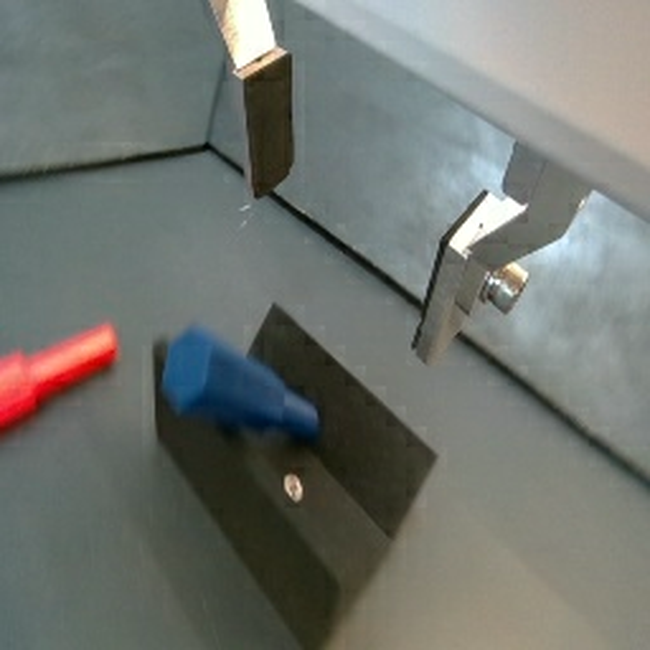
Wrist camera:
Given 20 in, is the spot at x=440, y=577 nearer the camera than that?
yep
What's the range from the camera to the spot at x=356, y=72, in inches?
17.4 in
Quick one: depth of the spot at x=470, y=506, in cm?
23.2 cm
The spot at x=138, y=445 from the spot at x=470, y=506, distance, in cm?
18.9 cm
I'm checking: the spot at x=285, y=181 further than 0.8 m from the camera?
nope
